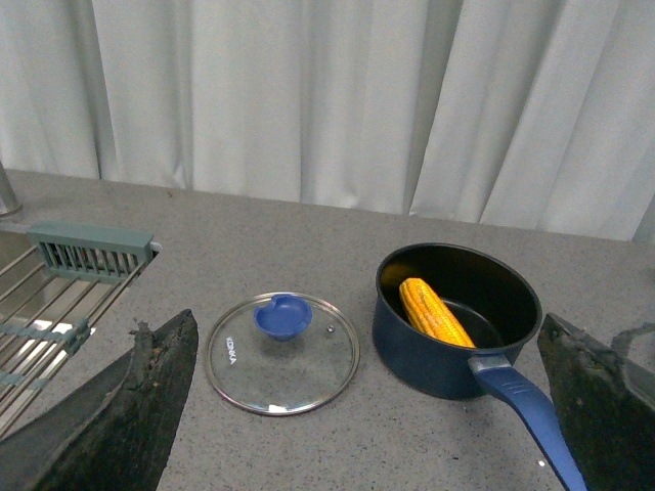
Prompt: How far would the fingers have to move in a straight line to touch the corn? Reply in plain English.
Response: Straight-line range from the fingertips to the corn: 343 mm.

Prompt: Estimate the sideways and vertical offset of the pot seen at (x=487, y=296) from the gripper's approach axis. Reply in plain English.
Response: To line the gripper up with the pot seen at (x=487, y=296) in its own frame, it should move 183 mm right and 224 mm down.

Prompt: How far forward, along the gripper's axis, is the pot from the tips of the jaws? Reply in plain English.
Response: In the gripper's forward direction, the gap from the tips to the pot measures 319 mm.

